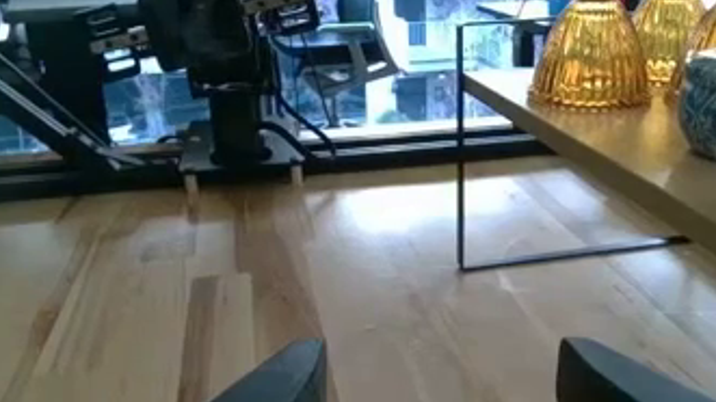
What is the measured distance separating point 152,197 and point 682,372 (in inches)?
20.54

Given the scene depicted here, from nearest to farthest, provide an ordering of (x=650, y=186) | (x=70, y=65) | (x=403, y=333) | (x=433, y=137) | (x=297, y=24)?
(x=650, y=186), (x=403, y=333), (x=297, y=24), (x=433, y=137), (x=70, y=65)

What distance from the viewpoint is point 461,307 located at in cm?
47.6

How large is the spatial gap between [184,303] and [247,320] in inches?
2.22

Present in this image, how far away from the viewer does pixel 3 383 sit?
41.4 centimetres

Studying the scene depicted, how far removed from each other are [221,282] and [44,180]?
12.10 inches

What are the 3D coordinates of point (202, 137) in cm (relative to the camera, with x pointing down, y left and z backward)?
(-7.2, 17.8, -81.7)

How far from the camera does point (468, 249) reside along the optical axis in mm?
567

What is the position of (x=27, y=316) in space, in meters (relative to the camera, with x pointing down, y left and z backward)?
(0.081, 0.231, -0.492)

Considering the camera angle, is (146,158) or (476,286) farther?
(146,158)

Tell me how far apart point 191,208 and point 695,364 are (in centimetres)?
46.3

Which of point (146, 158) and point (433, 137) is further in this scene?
point (433, 137)

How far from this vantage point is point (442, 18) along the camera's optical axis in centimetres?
372.4

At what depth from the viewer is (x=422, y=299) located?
0.492 m

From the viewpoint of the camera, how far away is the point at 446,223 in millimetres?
619

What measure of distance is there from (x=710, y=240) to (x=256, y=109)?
56.7 cm

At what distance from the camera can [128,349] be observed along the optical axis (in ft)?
1.464

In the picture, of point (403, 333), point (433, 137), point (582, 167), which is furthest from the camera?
point (433, 137)

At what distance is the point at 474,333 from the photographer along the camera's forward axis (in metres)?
0.445

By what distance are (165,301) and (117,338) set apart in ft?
0.173

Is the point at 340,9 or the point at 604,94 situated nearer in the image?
the point at 604,94

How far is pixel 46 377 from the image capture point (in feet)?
1.374

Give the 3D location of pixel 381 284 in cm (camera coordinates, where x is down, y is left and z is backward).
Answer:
(6.2, -1.8, -51.6)
